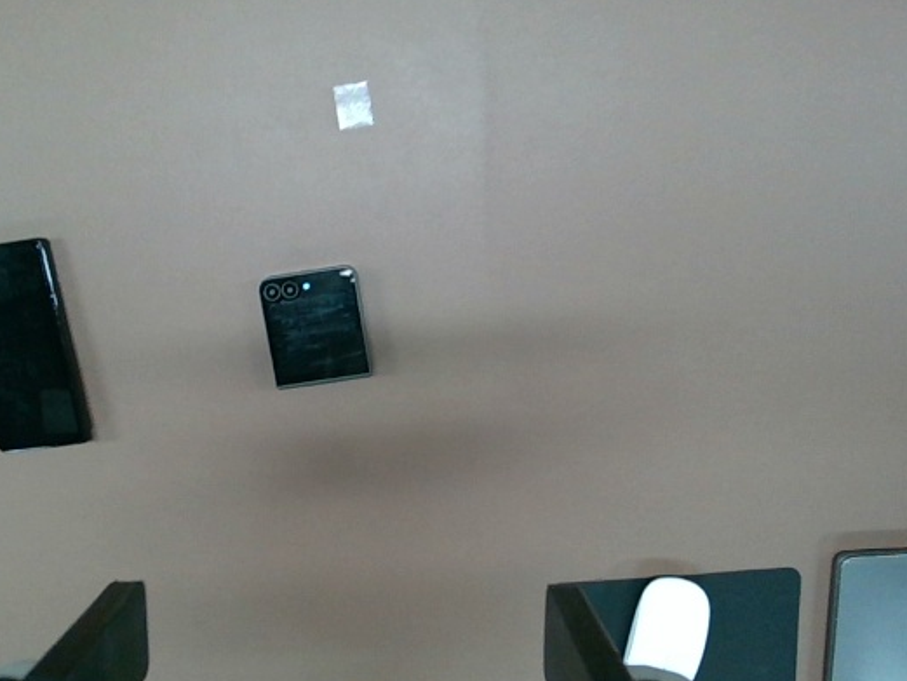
> Which side of the small black phone seen at (312,307) would you tap to send it toward the middle of the picture, left or right?
left
> Which of the image's two halves, left or right, should you print if you want the small black phone seen at (312,307) in the print?
left
